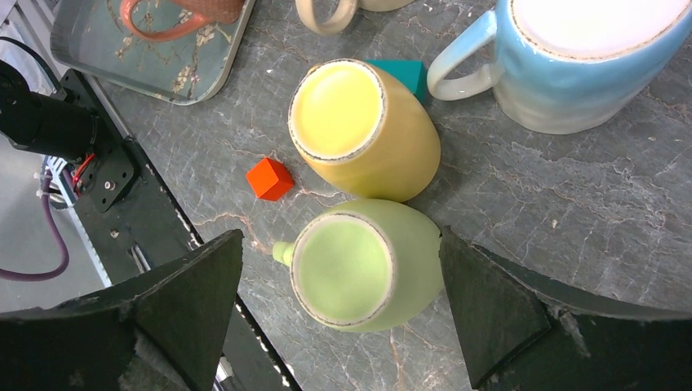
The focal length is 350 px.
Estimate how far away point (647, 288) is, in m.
0.205
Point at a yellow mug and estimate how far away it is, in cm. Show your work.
Pixel: (361, 128)
Endpoints: (326, 180), (403, 84)
Size in pixels = sqrt((403 - 326)^2 + (180 - 84)^2) = 123 px
Actual size: about 6.7 cm
Depth = focal length * actual size / size in pixels = 350 * 6.7 / 123 = 19.1 cm
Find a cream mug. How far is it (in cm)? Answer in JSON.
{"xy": [337, 22], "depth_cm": 28.1}
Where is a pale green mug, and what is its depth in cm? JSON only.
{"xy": [361, 258], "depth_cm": 16.9}
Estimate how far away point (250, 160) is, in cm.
32.8
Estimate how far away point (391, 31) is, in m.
0.288
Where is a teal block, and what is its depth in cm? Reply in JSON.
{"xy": [407, 69], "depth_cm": 25.2}
